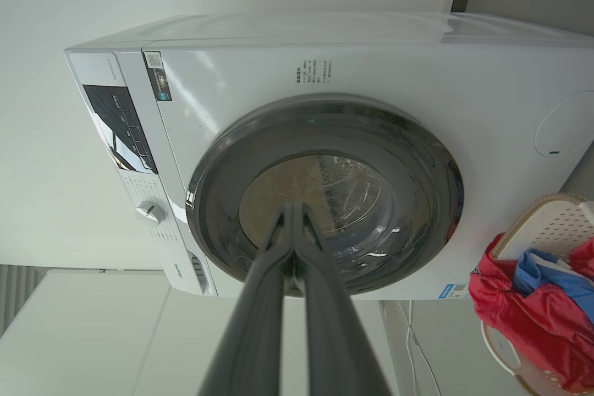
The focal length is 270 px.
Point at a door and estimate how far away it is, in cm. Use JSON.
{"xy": [435, 181], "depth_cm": 42.2}
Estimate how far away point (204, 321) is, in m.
1.430
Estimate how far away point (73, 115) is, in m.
1.049
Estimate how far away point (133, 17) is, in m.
0.843
